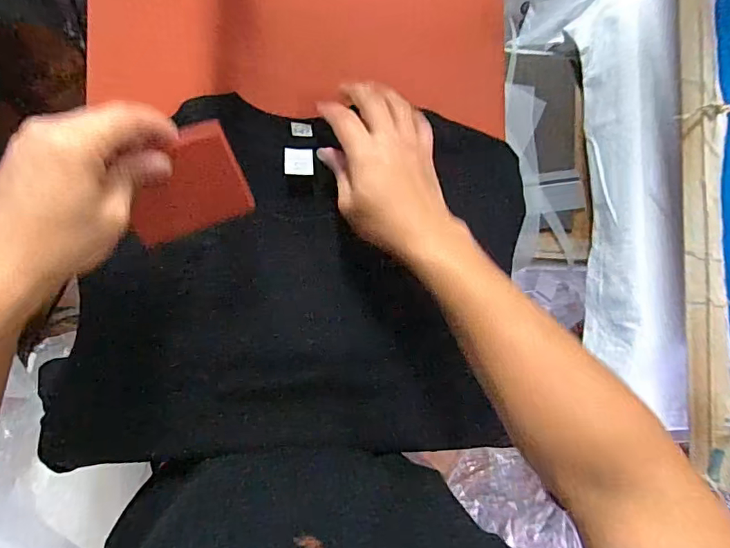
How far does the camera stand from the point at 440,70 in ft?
1.64

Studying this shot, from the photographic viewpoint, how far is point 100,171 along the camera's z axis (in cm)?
27.2

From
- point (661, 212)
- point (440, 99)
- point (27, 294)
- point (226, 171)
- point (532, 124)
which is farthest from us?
point (532, 124)

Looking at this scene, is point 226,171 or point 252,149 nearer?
point 226,171

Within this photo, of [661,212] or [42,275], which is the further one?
[661,212]

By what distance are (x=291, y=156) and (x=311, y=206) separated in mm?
53

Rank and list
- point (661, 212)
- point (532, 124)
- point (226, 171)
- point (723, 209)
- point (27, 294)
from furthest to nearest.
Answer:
point (532, 124)
point (661, 212)
point (723, 209)
point (226, 171)
point (27, 294)

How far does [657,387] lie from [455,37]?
43.3 cm

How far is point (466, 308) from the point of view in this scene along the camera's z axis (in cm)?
37.4

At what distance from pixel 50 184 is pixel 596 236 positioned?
584 mm

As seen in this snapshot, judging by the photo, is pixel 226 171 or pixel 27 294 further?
pixel 226 171

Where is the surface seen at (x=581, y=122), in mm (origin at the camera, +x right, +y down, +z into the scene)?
(270, -192, 640)

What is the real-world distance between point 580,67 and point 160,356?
59.8cm

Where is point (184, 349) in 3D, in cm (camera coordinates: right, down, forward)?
(-17.2, 7.1, 44.8)

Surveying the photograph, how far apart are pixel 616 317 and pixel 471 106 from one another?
0.29 metres

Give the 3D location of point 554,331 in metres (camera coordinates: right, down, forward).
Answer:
(0.135, 0.041, 0.362)

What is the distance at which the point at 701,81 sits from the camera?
46.1 cm

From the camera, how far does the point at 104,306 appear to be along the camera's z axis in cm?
42.8

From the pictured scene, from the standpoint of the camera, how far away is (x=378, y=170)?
15.03 inches

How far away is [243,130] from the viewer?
0.45m

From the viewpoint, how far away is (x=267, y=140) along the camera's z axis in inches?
17.87

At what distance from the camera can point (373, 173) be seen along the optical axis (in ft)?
1.26

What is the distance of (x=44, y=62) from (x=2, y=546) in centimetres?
72.0
